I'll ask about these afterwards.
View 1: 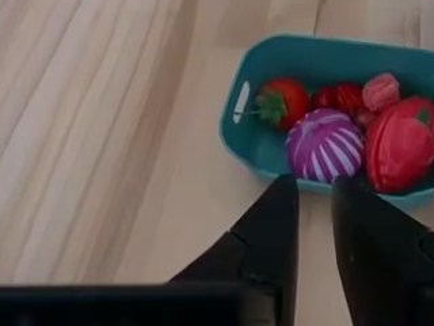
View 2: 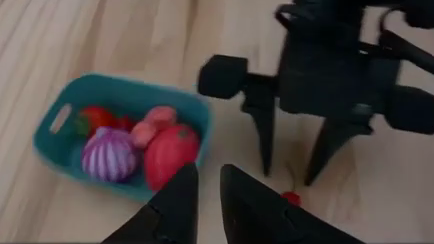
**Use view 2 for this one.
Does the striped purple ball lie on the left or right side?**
left

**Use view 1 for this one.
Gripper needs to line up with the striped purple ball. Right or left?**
right

